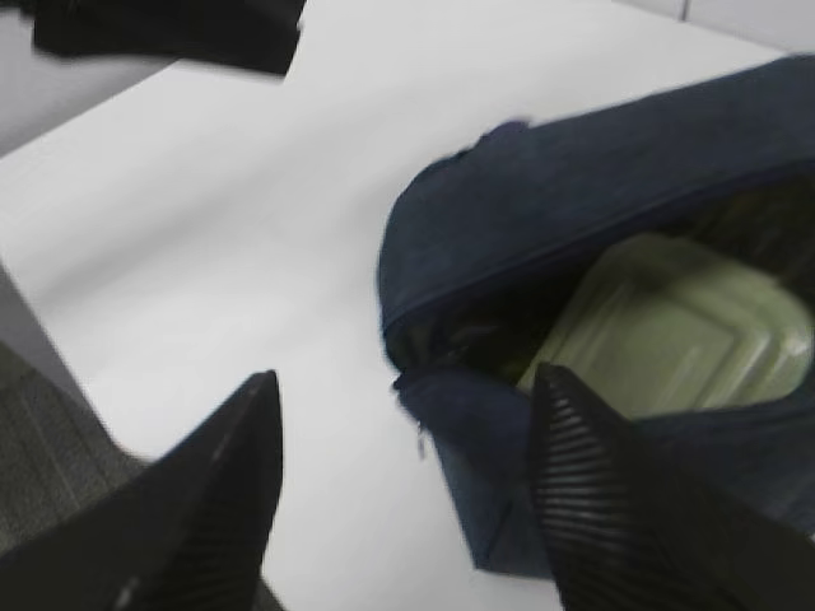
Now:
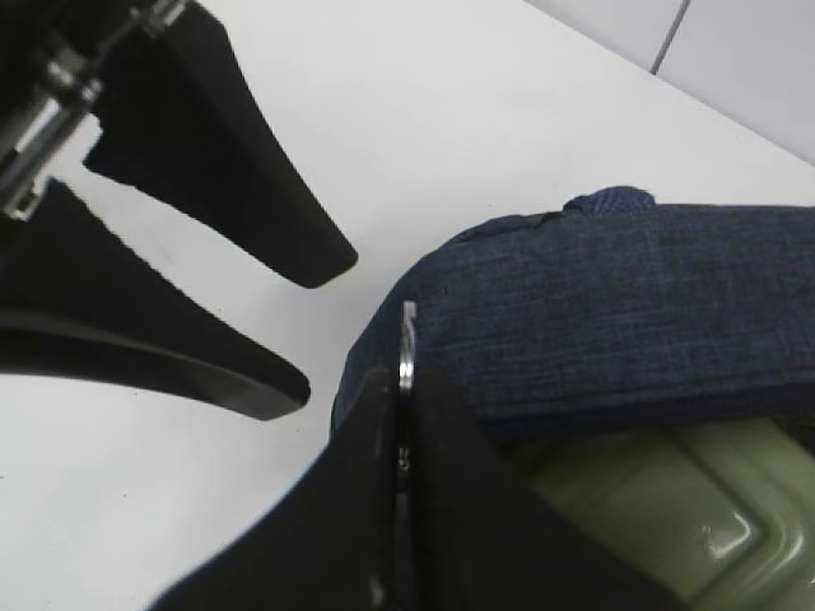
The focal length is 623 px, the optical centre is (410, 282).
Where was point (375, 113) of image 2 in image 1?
[450, 70]
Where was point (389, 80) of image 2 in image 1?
[462, 41]
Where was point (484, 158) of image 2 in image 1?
[549, 91]
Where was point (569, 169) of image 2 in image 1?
[631, 89]
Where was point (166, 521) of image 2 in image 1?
[299, 385]
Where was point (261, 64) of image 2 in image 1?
[354, 47]
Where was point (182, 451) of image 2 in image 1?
[308, 338]
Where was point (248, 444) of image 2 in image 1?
[357, 330]
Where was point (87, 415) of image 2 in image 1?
[238, 318]
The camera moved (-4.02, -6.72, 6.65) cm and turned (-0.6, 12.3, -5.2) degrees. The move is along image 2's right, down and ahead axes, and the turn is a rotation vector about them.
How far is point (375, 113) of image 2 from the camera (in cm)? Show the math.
Same point in image 1: (450, 70)
Lens distortion: small
With the camera's turn undone = (450, 70) rotated by (0.6, -12.3, 5.2) degrees = (335, 60)
Disparity in y = 60 − 113 = -53 px
Pixels from centre = 60 − 282 = -222 px
Depth = (focal length × move down − pixels from centre × move ahead) ÷ disparity = (623 × (-6.72) − (-222) × 6.65) ÷ (-53) = (-4186.56 − (-1476.3)) ÷ (-53) = -2710.26 ÷ (-53) = 51.1 cm
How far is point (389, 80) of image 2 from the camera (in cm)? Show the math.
Same point in image 1: (462, 41)
Lens distortion: small
With the camera's turn undone = (462, 41) rotated by (0.6, -12.3, 5.2) degrees = (350, 33)
Disparity in y = 33 − 80 = -47 px
Pixels from centre = 33 − 282 = -249 px
Depth = (focal length × move down − pixels from centre × move ahead) ÷ disparity = (623 × (-6.72) − (-249) × 6.65) ÷ (-47) = (-4186.56 − (-1655.85)) ÷ (-47) = -2530.71 ÷ (-47) = 53.8 cm
